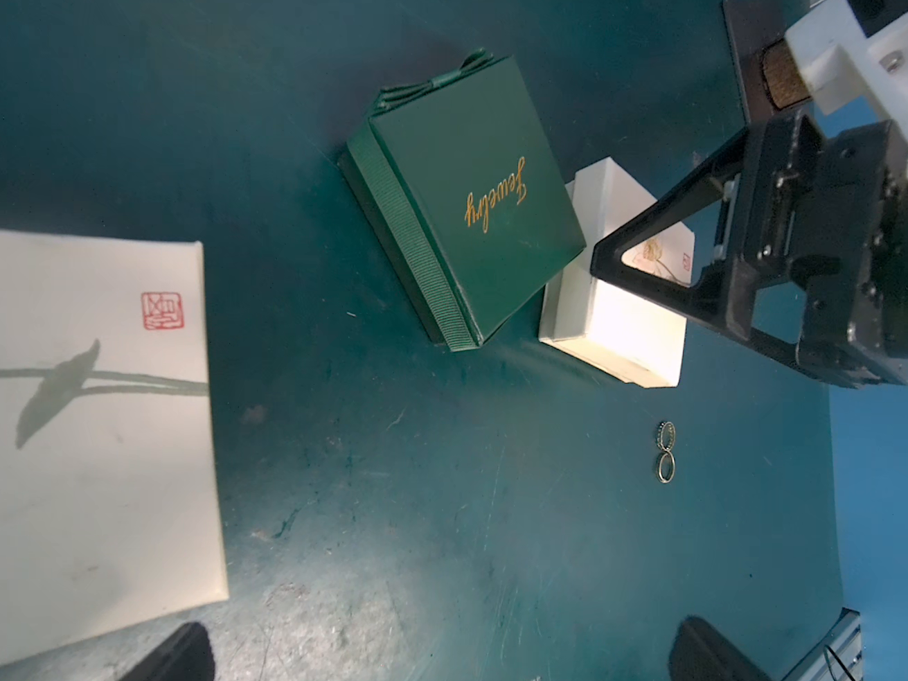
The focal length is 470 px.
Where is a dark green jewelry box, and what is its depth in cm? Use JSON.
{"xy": [447, 163], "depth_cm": 16.9}
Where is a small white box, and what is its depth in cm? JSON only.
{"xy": [600, 322], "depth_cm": 22.0}
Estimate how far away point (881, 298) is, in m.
0.146
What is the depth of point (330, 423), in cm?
17.6
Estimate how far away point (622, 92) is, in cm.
29.7
